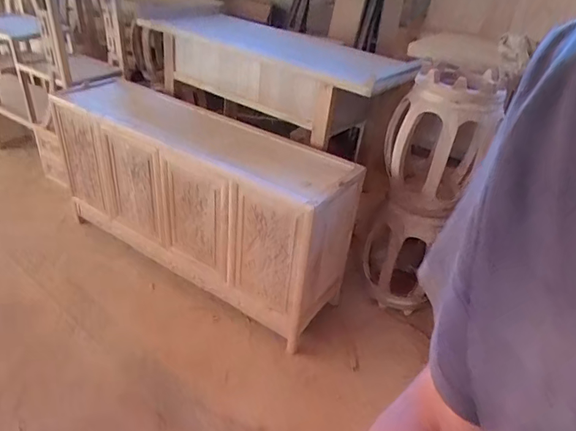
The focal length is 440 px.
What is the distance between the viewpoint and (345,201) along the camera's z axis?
4.545 feet

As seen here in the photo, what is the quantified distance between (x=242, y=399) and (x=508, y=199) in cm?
135.0

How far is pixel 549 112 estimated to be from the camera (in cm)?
22.7

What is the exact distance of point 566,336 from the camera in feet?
0.677

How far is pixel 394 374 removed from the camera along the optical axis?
1663mm

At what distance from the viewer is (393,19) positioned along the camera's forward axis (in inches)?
81.24

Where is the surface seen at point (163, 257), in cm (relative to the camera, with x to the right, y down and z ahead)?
(-48.7, 16.5, 174.1)

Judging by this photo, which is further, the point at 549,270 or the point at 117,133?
the point at 117,133

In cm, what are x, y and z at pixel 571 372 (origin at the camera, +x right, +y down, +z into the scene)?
(12.9, 7.1, 20.1)

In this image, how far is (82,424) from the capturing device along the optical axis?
1338 mm

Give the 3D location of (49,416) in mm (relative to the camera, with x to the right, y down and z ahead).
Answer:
(-714, 602, 1331)

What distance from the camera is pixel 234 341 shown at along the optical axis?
1620 millimetres

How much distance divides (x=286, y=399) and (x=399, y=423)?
117.1 centimetres

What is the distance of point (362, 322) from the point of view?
5.688 feet

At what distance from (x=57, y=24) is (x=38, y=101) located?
0.417 metres

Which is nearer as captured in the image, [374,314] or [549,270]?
[549,270]

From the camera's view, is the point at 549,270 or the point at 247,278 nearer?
the point at 549,270

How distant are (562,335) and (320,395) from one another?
1.354 meters

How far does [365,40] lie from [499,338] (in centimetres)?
224.3

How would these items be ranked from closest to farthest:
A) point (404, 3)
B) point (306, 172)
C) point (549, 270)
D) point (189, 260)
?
point (549, 270), point (306, 172), point (189, 260), point (404, 3)

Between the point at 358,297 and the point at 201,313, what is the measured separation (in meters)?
0.623

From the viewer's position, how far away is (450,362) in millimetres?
271

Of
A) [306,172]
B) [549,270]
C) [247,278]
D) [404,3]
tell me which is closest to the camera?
[549,270]
